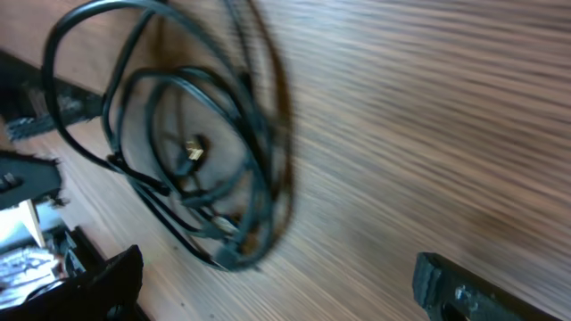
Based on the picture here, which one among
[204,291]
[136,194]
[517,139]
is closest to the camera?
[517,139]

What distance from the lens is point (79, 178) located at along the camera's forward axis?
0.40 m

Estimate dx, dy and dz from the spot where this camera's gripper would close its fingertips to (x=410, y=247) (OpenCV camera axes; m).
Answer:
(0.051, 0.000, 0.019)

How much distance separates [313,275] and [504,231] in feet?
0.30

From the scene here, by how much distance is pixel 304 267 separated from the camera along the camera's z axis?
0.16 metres

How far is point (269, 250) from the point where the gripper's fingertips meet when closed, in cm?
7.9

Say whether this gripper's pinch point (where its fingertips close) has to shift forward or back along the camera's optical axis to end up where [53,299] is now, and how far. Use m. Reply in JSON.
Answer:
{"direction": "back", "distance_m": 0.033}

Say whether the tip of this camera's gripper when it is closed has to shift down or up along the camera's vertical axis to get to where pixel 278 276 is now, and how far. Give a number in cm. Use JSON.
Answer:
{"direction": "down", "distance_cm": 3.6}

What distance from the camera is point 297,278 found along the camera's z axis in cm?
16.3

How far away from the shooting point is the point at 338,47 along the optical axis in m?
0.11

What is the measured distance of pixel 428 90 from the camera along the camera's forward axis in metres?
0.09

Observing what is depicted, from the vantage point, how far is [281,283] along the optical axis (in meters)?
0.17

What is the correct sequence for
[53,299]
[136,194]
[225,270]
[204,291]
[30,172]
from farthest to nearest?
[136,194], [204,291], [225,270], [30,172], [53,299]

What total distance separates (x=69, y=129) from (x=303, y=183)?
0.36m

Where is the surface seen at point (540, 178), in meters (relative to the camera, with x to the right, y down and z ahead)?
(0.074, 0.005, 0.082)

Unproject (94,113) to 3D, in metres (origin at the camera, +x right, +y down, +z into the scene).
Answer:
(-0.138, -0.034, 0.210)

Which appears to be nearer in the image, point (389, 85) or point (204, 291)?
point (389, 85)

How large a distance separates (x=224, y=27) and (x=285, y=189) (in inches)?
3.41

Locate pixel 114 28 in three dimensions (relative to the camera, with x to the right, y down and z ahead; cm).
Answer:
(-12.5, -9.8, 21.3)

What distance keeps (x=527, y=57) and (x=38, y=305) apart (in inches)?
5.13

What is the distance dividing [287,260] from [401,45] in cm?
12.3

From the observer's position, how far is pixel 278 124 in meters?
0.14

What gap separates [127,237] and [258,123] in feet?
0.92

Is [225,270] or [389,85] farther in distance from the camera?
[225,270]

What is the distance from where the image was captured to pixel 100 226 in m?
0.40

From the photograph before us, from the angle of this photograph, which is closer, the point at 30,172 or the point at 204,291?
the point at 30,172

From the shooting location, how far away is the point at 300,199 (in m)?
0.14
